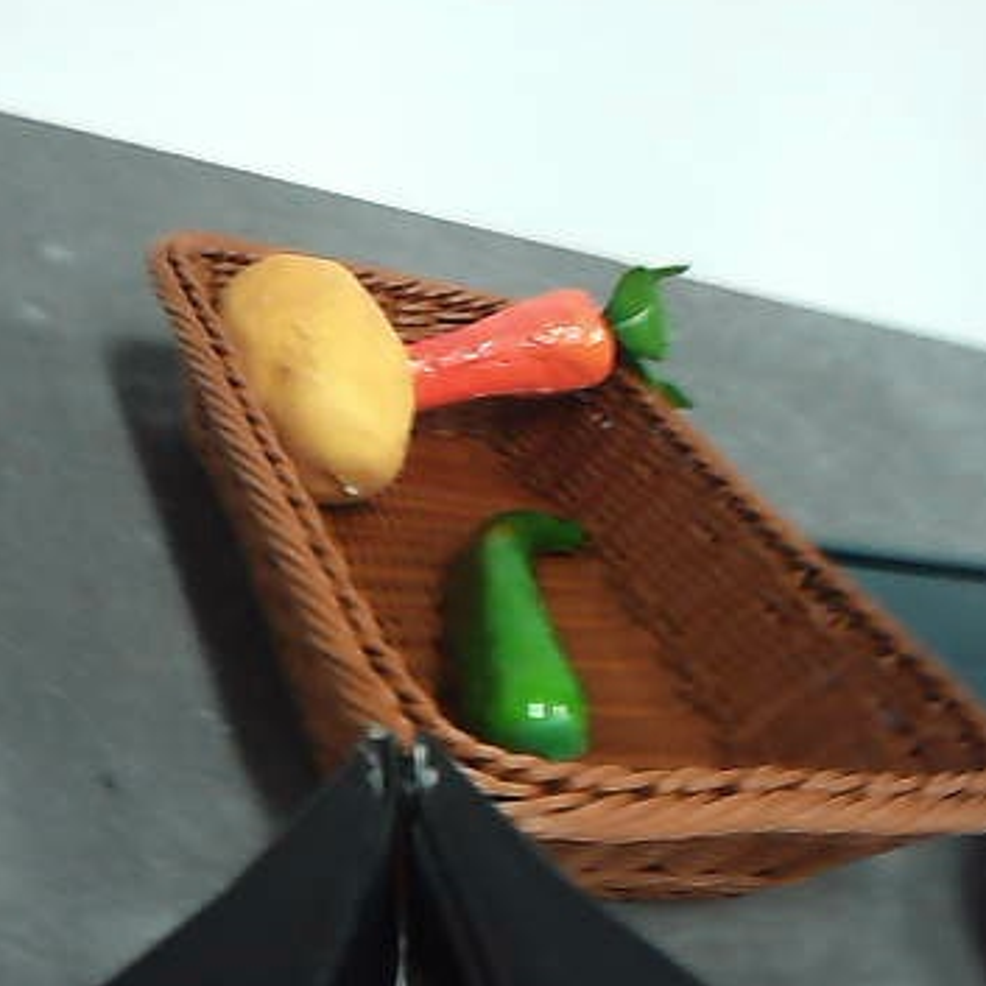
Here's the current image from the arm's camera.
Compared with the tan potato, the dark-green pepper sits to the right in the photo.
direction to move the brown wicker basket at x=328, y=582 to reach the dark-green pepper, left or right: right
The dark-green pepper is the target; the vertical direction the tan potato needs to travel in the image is down.
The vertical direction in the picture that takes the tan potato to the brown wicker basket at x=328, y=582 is down.
